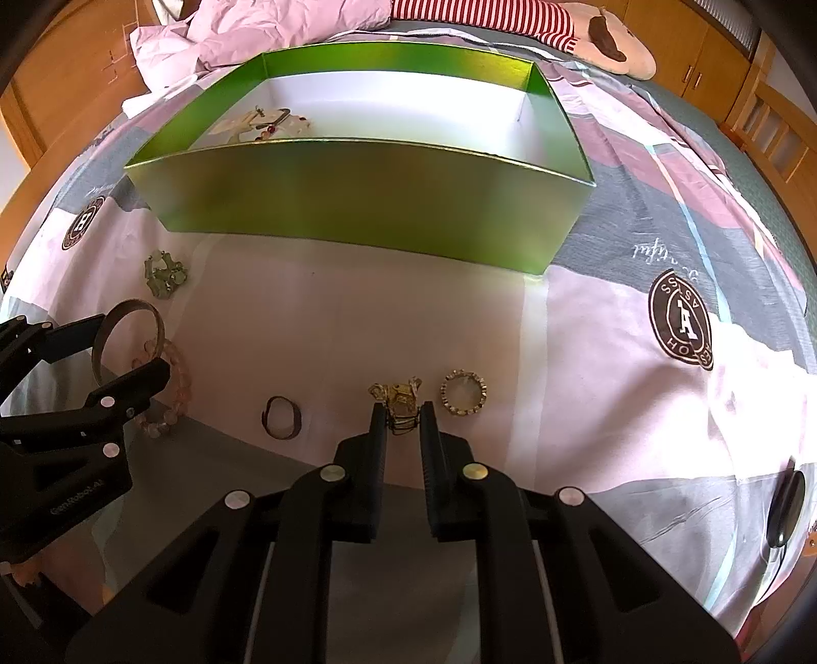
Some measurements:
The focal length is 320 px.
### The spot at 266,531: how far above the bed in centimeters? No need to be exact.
6 centimeters

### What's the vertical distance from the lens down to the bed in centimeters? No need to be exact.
14 centimeters

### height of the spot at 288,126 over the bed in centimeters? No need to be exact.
5 centimeters

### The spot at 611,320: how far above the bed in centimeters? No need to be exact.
0 centimeters

